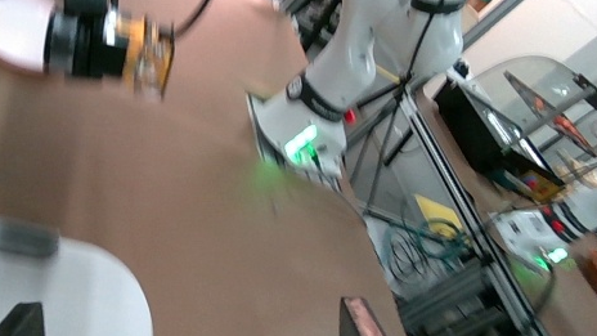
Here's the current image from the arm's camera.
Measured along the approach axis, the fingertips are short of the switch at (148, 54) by 21.1 centimeters.
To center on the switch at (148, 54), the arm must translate left.
